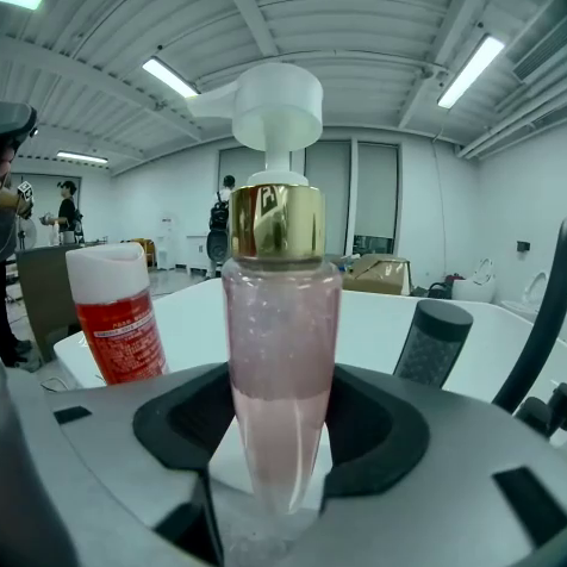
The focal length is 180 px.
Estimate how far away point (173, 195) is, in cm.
386.9
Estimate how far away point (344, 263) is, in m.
2.210
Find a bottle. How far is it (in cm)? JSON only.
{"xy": [281, 287], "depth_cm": 6.6}
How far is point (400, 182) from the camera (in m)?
2.576
